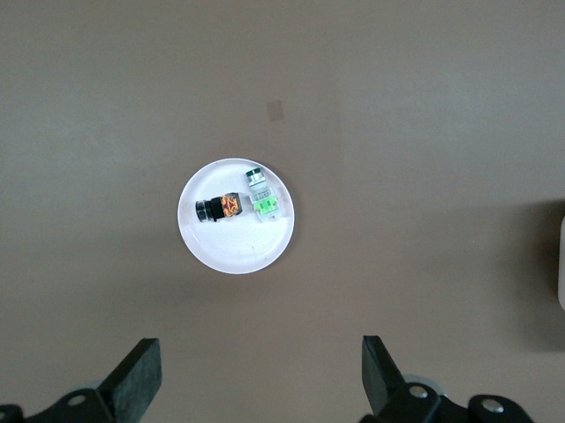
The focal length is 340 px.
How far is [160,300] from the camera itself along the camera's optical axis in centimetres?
58.8

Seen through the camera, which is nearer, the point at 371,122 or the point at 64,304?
the point at 371,122

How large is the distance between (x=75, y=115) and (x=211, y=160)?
0.233 m

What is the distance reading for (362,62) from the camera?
0.520m

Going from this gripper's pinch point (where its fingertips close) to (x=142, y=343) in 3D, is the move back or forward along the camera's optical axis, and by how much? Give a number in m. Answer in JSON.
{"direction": "back", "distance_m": 0.020}

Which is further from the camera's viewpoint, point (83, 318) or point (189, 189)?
point (83, 318)

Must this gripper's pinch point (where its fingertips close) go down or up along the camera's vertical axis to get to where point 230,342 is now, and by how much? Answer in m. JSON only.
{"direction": "down", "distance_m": 0.159}

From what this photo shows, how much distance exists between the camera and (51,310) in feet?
1.963

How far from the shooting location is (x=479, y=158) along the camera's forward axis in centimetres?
53.2

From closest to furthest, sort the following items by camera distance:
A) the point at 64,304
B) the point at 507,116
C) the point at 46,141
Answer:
the point at 507,116
the point at 46,141
the point at 64,304

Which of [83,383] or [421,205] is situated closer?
[421,205]

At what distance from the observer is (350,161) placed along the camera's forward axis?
54.1 cm

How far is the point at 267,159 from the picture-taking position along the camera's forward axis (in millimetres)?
546

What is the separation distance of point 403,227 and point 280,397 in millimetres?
368

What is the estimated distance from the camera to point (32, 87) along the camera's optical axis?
1.793ft

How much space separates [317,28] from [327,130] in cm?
15.4

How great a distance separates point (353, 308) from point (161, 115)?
446 mm

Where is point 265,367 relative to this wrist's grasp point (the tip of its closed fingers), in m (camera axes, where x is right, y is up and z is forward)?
(-0.025, -0.205, 0.432)

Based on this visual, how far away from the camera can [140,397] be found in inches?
5.10

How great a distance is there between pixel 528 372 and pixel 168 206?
0.669 m

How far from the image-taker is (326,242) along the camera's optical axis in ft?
1.841

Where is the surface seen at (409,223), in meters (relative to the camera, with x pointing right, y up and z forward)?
(0.200, -0.013, 0.551)

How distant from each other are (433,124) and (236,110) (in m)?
0.307

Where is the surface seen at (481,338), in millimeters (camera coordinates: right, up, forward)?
(331, -209, 572)

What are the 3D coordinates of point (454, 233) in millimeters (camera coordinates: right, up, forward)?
(273, -29, 550)

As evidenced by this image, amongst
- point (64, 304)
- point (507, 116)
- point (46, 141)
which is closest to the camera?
point (507, 116)

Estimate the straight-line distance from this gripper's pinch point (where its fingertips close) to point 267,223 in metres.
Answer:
0.398
